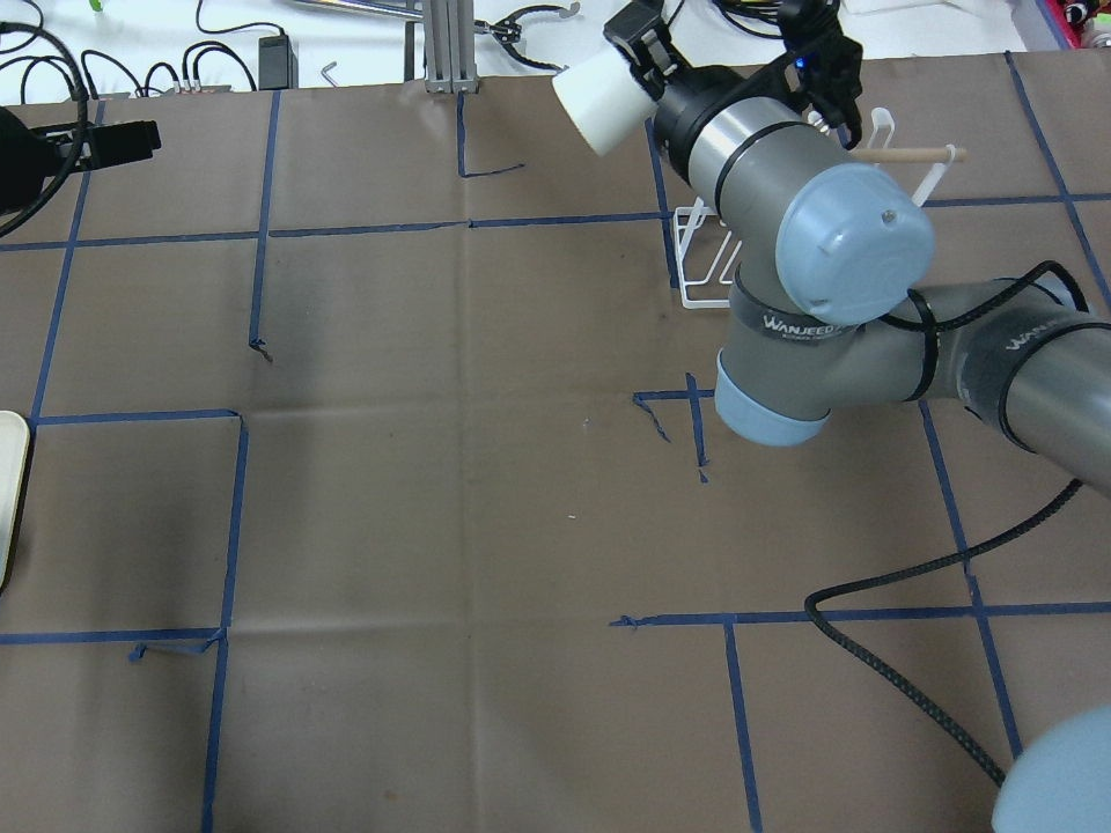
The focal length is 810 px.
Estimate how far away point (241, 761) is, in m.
0.74
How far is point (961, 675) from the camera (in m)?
0.75
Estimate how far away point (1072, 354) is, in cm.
42.0
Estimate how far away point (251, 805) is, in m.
0.73
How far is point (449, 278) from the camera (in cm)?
95.1
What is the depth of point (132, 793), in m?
0.74
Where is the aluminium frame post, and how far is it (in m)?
(448, 24), 0.970 m
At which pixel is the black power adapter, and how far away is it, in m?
(278, 64), 1.205 m
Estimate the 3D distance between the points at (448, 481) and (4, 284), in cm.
60.6
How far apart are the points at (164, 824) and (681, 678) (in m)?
0.49
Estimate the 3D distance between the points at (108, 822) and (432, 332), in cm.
57.7
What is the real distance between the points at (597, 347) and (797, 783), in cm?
46.7
